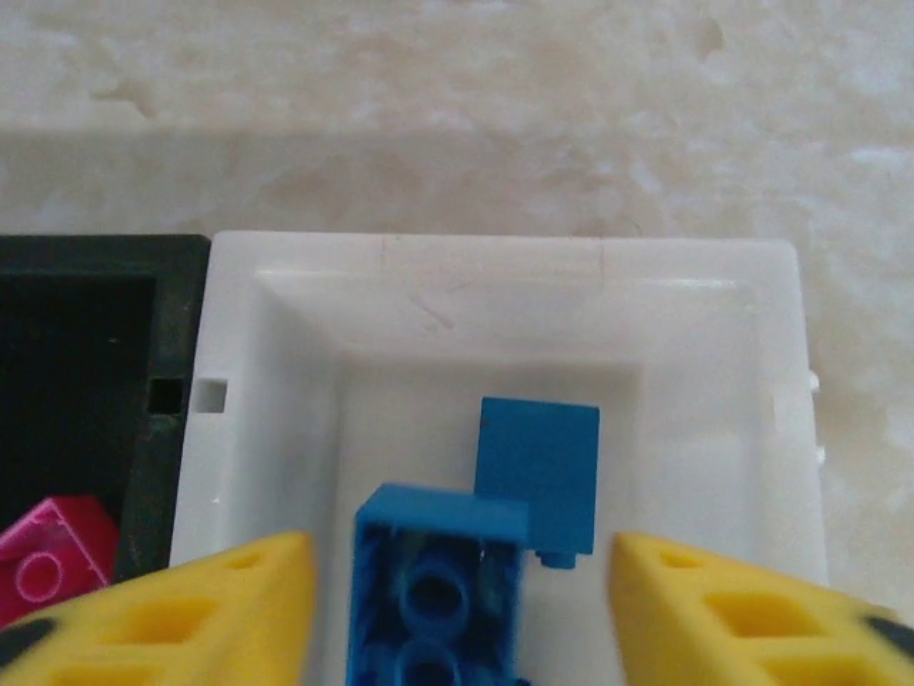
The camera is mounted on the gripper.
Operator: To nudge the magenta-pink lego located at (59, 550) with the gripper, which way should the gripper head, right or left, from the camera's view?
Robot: left
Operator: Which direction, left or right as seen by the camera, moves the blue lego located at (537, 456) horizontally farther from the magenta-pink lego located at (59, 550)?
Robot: right
